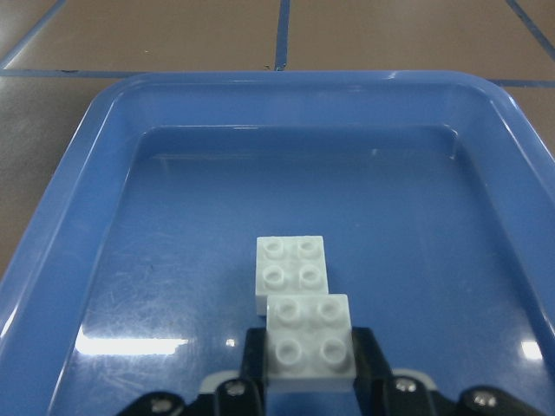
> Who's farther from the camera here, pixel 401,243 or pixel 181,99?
pixel 181,99
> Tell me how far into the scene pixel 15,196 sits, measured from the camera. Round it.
24 cm
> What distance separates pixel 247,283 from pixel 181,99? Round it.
14 cm
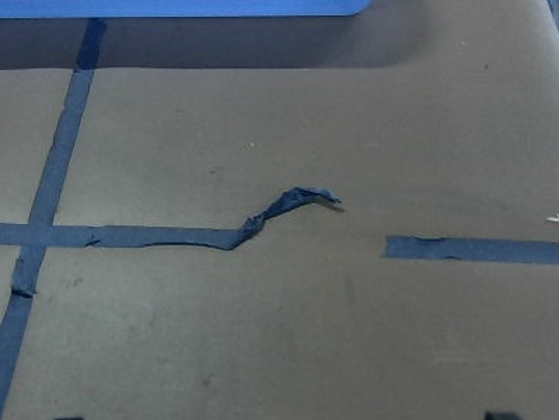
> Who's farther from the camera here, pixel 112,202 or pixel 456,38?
pixel 456,38
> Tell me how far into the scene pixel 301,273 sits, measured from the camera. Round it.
24 cm
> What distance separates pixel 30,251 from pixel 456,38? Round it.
23 cm
